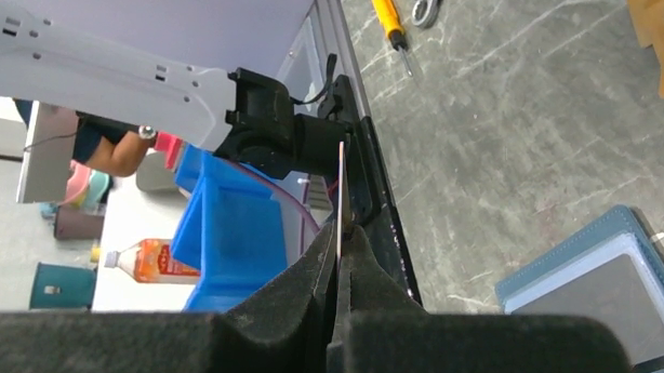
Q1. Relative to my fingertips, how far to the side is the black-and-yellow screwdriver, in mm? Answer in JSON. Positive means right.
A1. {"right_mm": 27}

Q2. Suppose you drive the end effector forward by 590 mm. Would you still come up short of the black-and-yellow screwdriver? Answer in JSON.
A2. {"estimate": false}

